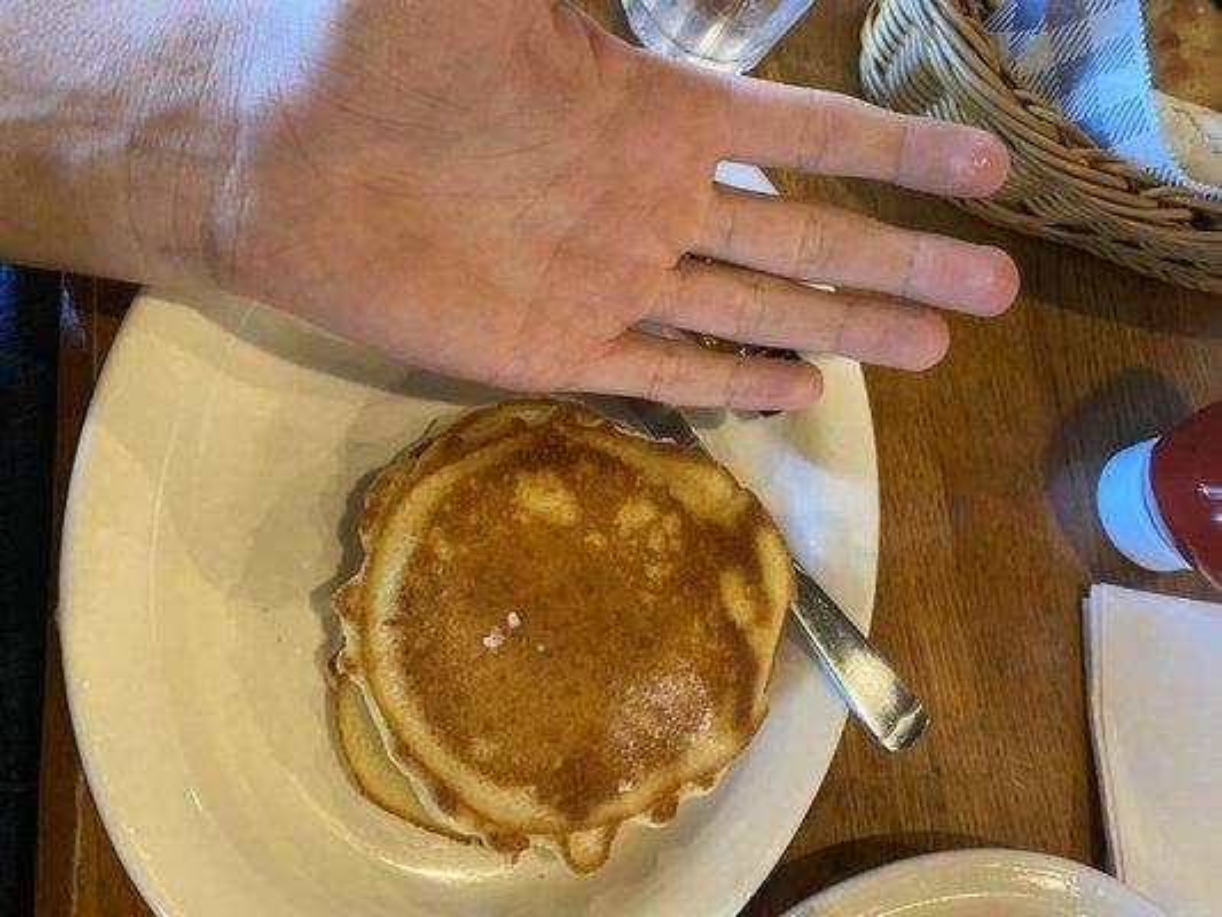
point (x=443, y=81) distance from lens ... 496 mm
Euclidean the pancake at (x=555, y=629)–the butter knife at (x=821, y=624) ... 85 mm
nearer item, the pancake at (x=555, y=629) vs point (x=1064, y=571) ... the pancake at (x=555, y=629)
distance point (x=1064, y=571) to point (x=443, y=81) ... 267 mm
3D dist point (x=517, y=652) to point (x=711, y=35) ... 216 mm
